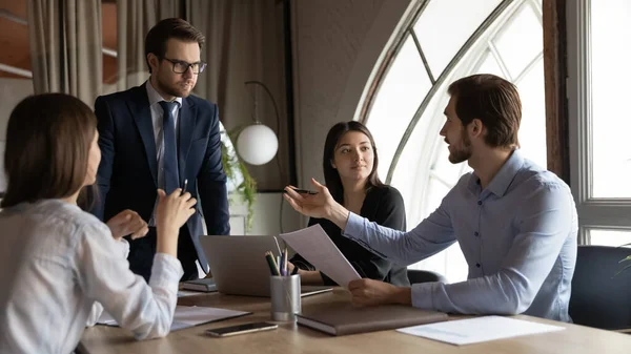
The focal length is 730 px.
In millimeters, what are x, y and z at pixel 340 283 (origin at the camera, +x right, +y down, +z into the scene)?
(70, 300, 2062)

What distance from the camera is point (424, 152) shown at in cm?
463

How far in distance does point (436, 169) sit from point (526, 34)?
1057mm

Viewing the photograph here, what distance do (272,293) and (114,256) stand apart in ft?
1.52

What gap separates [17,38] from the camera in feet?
15.0

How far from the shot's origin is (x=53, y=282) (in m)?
1.40

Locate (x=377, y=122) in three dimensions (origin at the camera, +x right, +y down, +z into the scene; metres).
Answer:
(0.37, -0.33, 4.36)

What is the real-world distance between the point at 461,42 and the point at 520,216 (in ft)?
8.00

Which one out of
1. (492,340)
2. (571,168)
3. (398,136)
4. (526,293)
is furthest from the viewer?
(398,136)

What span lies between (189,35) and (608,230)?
176cm

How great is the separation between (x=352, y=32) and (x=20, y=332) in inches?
131

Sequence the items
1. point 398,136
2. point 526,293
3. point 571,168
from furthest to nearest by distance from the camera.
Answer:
point 398,136 → point 571,168 → point 526,293

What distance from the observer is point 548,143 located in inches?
113

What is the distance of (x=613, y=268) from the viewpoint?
1.94 metres

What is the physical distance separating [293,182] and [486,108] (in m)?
3.29

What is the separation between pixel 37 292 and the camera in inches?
54.8

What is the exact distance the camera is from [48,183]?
4.71 ft

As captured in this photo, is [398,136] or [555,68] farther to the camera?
[398,136]

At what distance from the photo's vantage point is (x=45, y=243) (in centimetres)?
140

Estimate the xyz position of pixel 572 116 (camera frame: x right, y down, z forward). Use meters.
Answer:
(0.98, -0.23, 2.79)

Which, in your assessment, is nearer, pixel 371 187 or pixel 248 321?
pixel 248 321

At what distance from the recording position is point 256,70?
529 centimetres

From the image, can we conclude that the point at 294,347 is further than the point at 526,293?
No
